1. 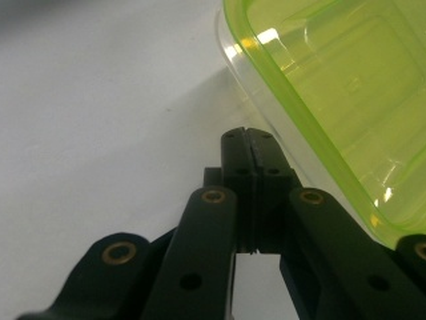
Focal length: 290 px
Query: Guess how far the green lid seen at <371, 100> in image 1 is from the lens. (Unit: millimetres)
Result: about 149 millimeters
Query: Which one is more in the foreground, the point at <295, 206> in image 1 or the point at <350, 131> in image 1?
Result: the point at <295, 206> in image 1
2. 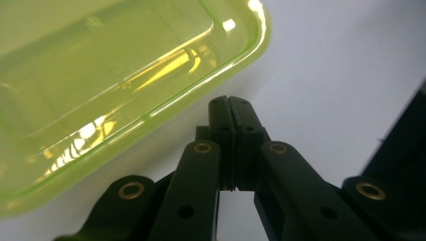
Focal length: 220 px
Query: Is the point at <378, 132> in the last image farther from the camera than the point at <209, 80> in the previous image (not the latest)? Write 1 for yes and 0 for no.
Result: 1
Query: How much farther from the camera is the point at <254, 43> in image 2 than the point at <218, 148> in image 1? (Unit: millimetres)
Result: 38 millimeters
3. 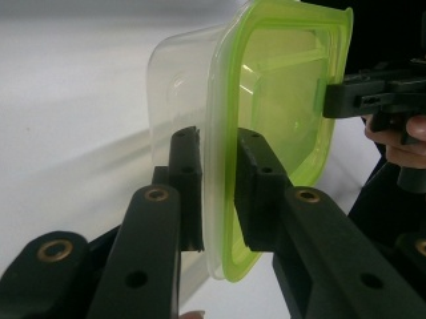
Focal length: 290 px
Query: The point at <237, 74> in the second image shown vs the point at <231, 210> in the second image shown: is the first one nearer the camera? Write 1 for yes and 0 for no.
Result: 0
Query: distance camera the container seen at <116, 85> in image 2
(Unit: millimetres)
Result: about 143 millimeters
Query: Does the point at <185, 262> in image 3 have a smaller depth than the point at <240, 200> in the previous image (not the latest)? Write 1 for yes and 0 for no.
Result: 0
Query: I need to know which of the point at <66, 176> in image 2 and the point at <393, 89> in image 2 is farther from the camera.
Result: the point at <393, 89> in image 2
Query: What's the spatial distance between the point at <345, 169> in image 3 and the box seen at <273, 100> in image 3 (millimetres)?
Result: about 260 millimeters
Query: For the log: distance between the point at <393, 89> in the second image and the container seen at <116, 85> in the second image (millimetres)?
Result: about 224 millimeters
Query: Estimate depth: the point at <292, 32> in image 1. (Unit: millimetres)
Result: about 142 millimeters
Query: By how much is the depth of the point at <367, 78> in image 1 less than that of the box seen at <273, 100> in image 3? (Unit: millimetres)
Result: 38 millimeters
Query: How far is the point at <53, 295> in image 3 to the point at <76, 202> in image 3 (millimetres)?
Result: about 110 millimeters
